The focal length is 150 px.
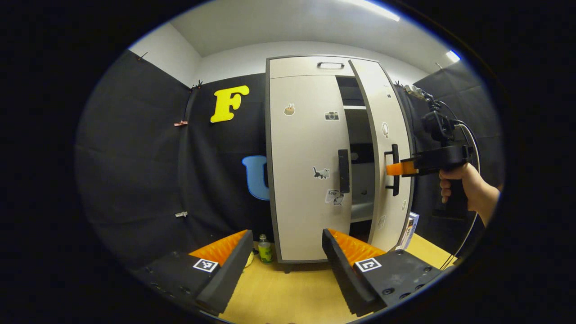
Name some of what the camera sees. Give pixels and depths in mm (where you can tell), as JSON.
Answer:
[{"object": "small green bottle", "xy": [265, 249], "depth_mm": 592}, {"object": "tall pale shoe cabinet", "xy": [310, 67], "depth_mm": 454}, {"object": "black vertical handle", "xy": [344, 171], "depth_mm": 402}, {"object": "box", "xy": [410, 229]}]

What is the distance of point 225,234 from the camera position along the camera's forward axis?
34.95 inches

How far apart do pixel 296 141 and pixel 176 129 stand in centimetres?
90.8

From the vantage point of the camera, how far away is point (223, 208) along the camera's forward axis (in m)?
0.88

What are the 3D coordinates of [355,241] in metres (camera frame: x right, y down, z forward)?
(0.064, 0.082, 0.104)

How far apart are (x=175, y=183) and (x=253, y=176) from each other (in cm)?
56.2

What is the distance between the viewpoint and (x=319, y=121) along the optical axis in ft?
1.46

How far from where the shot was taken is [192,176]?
854 mm

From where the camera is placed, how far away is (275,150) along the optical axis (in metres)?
0.46

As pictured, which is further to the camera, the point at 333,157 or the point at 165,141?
the point at 165,141

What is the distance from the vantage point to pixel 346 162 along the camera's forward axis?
0.40m

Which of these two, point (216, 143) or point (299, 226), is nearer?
point (299, 226)

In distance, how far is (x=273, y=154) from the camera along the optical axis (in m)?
0.46

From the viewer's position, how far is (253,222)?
0.88 meters

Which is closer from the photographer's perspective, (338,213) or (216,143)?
(338,213)

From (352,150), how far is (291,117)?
440 mm

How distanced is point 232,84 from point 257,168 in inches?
29.41

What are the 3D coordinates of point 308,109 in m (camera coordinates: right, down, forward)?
(0.078, -0.209, 0.450)
